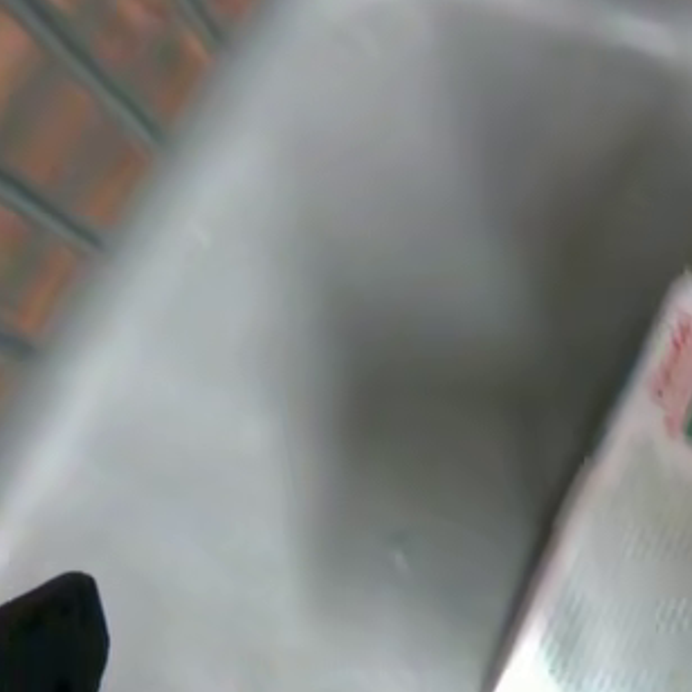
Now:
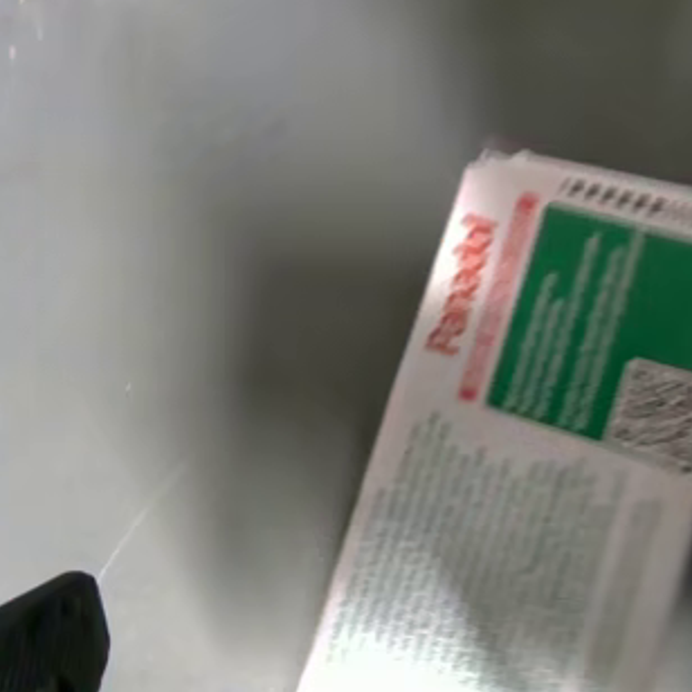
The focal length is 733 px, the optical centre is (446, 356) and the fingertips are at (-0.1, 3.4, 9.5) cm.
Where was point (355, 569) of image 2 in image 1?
[585, 540]
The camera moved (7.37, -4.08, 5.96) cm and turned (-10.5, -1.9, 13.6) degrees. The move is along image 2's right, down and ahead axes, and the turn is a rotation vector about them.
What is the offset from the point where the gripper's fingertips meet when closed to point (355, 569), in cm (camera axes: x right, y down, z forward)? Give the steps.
Same point in image 1: (585, 540)
Lens distortion: small
With the camera's turn undone = (585, 540) rotated by (10.5, 1.9, -13.6) degrees = (630, 364)
Shift in x = 630 - 355 = 275 px
Pixels from centre = 630 - 446 = 184 px
Depth = (focal length · move right - pixels from centre · move ahead) / shift = (733 · 7.37 - 184 · 5.96) / 275 = (5402.21 - 1096.64) / 275 = 4305.57 / 275 = 15.7 cm
Right of the camera = (x - centre x) · depth / focal length = (355 - 446) · 15.7 / 733 = -1.9 cm
Down from the camera = (y - centre y) · depth / focal length = (569 - 356) · 15.7 / 733 = 4.6 cm
Offset = (right, down, depth) - fingertips = (-1.9, 4.6, 15.7) - (-0.1, 3.4, 9.5) = (-1.8, 1.2, 6.2) cm
Is that point where the fingertips would close? no
